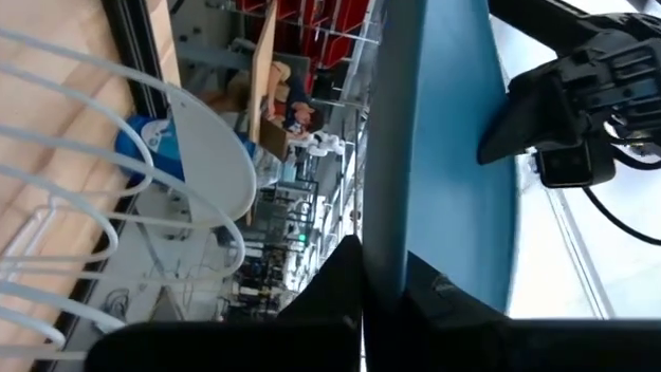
more distant: the spot at (592, 173) or the spot at (99, 247): the spot at (99, 247)
camera-to-spot at (452, 179) distance: 22.4 centimetres
sensor-to-spot at (216, 138) distance: 25.3 centimetres
the spot at (18, 108) depth value: 32.8 centimetres
spatial distance the spot at (99, 247) to the spot at (452, 179): 53.6 centimetres
camera depth of the spot at (199, 181): 28.9 centimetres
